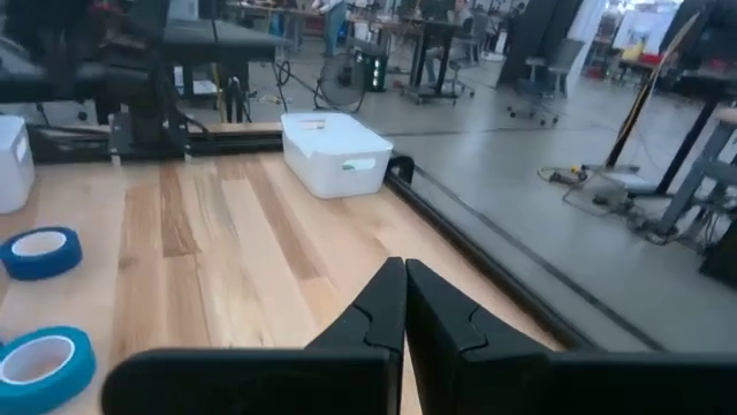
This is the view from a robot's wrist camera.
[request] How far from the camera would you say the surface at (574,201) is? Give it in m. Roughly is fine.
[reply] approx. 2.88 meters
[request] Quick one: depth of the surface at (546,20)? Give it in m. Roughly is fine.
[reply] approx. 4.87 meters
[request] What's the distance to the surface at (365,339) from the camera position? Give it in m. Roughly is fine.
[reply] approx. 0.06 meters
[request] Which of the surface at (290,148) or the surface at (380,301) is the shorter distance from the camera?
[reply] the surface at (380,301)
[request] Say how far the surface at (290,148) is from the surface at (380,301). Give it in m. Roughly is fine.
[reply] approx. 0.61 meters
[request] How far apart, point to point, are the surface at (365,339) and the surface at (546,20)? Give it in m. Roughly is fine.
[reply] approx. 5.89 meters
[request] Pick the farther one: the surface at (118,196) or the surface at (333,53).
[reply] the surface at (333,53)
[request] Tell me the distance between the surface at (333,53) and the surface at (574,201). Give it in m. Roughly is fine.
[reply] approx. 3.29 meters
